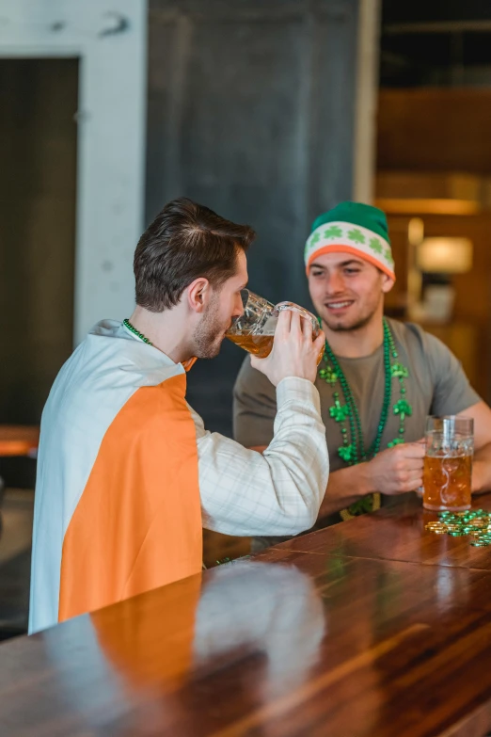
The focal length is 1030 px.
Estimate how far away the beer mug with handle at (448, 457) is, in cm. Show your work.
Endpoints: (450, 415), (445, 510)
Real size ≈ 19.2 cm
Size in the image = √((450 - 445)² + (510 - 415)²) = 95 px
Depth = focal length · real size / size in the image = 1030 · 19.2 / 95 = 208.2 cm
